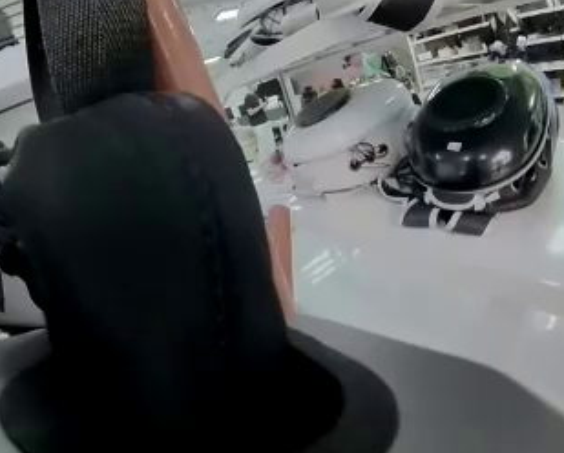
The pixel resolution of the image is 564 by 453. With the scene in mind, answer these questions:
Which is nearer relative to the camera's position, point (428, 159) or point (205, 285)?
point (205, 285)

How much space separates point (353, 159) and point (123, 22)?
0.72 meters

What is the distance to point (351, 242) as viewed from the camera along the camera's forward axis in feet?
2.13

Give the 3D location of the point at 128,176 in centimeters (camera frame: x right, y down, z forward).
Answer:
(-3.5, -1.1, 5.7)

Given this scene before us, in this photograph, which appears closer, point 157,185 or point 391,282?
point 157,185

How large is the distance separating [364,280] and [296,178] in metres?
0.38

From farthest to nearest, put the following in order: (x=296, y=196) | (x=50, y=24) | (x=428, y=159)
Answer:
(x=296, y=196)
(x=428, y=159)
(x=50, y=24)

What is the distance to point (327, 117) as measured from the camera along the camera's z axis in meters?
0.74

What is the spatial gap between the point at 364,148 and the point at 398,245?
28.6cm

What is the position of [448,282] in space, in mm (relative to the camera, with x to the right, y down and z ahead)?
(277, 98, 464)

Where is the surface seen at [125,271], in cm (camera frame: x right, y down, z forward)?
(-3.6, 1.2, 6.0)

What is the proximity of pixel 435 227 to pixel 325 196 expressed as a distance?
330mm

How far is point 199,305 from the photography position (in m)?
0.07

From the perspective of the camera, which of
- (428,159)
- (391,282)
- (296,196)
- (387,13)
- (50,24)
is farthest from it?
(296,196)

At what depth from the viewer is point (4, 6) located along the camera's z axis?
169.2 centimetres

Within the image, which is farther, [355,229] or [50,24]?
[355,229]

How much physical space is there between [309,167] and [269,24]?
39.1 cm

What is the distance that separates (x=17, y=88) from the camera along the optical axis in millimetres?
2196

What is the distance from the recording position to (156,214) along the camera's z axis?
0.199 ft

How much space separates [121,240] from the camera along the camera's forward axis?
0.06 meters

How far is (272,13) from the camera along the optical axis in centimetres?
58.1

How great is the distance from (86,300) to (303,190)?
2.584 feet

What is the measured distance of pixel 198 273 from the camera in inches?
2.63
